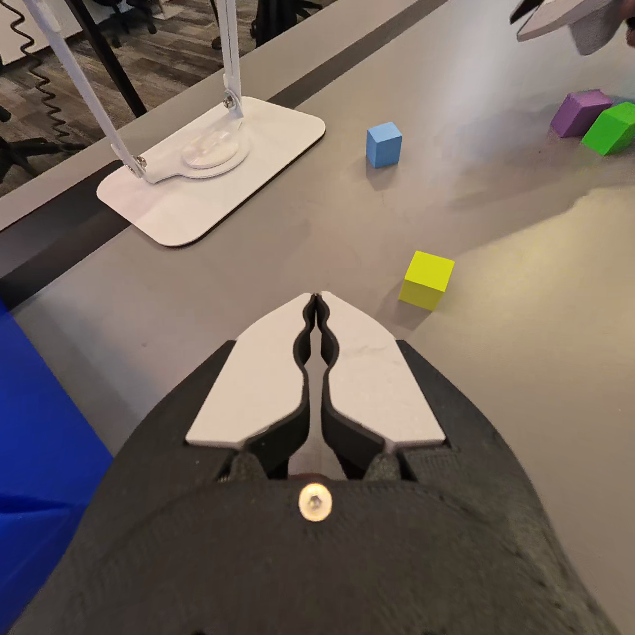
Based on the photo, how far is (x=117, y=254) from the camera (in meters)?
0.244

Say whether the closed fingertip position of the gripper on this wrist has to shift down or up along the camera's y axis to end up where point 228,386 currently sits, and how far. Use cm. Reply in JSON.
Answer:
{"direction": "down", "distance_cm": 3.0}

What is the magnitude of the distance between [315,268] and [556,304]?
167mm

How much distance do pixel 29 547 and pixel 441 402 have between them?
5.97 inches

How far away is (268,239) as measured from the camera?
0.232 m

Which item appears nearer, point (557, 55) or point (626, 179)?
point (626, 179)

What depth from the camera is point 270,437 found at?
6.5 cm

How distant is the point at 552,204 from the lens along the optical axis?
0.216 metres

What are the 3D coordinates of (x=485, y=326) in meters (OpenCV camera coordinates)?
(0.110, 0.006, 0.175)

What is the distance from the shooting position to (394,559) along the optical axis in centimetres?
4.2

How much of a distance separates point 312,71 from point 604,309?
1.432ft

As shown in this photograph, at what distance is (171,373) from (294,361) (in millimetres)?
137

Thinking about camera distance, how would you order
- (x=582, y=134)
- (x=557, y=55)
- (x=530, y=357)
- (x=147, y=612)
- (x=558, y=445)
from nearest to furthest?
(x=147, y=612), (x=558, y=445), (x=530, y=357), (x=582, y=134), (x=557, y=55)

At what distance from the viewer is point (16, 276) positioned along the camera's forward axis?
0.244 m

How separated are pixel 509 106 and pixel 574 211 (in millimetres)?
158

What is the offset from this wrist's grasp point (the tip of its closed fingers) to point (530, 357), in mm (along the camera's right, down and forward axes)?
(130, 35, 20)

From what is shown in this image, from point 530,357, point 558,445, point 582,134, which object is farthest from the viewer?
point 582,134

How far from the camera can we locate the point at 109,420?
173 millimetres

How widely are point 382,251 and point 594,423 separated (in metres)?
0.162

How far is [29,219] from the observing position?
0.928 ft

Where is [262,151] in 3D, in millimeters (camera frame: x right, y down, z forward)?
(-59, -179, 287)

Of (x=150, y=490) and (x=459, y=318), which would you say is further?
(x=459, y=318)

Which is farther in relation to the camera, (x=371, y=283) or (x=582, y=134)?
(x=582, y=134)

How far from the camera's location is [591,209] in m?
0.209

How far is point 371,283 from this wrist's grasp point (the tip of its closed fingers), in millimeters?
72

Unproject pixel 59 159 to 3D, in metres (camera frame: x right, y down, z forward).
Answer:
(-1.709, -1.049, 1.766)

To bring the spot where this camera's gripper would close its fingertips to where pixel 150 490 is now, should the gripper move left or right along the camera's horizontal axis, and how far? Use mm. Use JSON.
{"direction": "left", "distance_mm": 34}
